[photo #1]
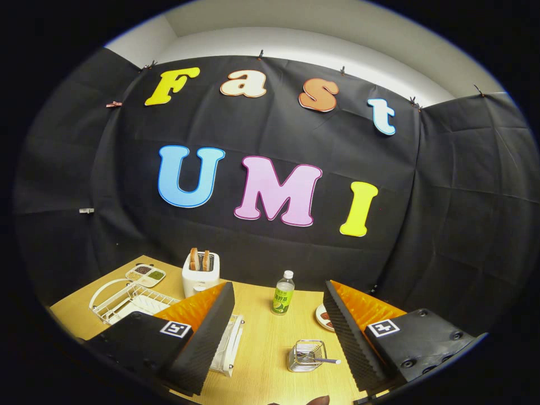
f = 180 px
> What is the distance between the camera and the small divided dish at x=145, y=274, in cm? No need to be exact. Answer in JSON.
{"answer_cm": 57}
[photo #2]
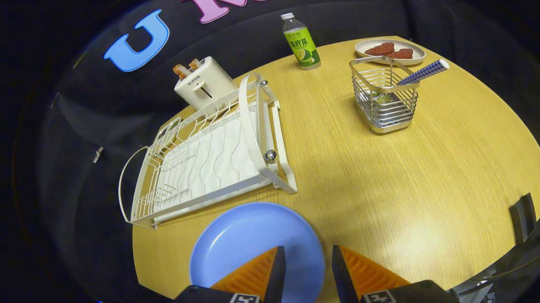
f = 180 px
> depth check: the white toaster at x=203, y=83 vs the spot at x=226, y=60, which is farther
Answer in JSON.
{"answer": "spot at x=226, y=60"}
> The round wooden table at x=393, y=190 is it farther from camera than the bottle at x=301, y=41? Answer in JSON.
{"answer": false}
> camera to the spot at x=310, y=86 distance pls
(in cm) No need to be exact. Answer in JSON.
{"answer_cm": 40}
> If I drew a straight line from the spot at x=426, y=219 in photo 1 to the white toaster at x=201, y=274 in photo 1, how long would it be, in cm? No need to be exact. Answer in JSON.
{"answer_cm": 108}
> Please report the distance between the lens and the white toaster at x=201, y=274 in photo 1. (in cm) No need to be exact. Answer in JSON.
{"answer_cm": 49}
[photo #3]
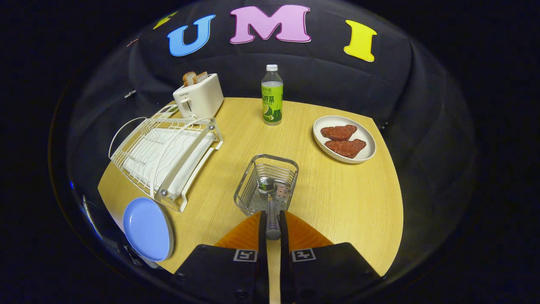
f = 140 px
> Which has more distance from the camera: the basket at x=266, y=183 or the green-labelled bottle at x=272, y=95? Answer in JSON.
{"answer": "green-labelled bottle"}
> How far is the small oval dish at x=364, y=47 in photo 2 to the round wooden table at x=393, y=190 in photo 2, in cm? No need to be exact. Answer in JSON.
{"answer_cm": 49}
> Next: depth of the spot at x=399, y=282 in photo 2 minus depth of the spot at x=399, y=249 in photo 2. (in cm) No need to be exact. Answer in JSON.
{"answer_cm": -8}
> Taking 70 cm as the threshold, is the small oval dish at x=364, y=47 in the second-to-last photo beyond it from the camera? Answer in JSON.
{"answer": false}
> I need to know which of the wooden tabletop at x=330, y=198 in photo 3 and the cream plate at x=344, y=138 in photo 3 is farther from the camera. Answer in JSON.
{"answer": "cream plate"}
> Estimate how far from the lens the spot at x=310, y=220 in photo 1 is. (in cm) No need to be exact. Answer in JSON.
{"answer_cm": 78}
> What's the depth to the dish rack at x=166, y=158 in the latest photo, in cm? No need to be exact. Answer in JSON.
{"answer_cm": 33}
